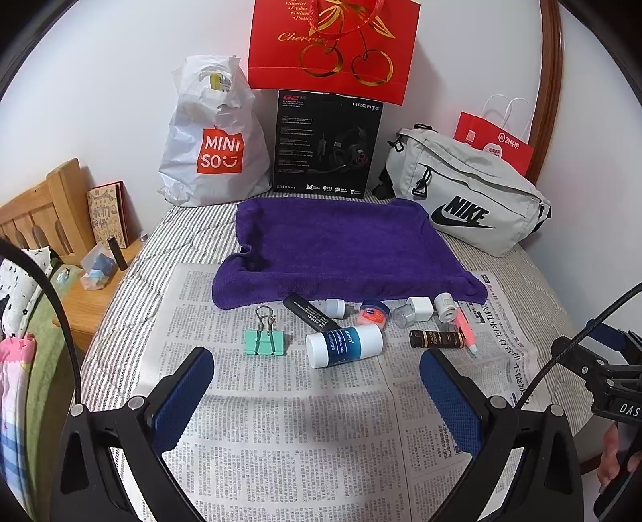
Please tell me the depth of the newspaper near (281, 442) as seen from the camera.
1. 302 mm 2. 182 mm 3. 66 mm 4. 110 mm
2
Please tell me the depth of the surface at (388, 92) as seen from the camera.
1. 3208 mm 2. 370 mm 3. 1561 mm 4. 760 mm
2
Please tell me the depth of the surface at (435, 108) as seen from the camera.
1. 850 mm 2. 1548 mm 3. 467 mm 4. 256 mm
3
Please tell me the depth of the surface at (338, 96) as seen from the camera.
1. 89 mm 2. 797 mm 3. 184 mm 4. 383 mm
4
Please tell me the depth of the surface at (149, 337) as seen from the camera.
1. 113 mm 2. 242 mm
2
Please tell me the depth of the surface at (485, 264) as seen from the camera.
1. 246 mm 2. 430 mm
2
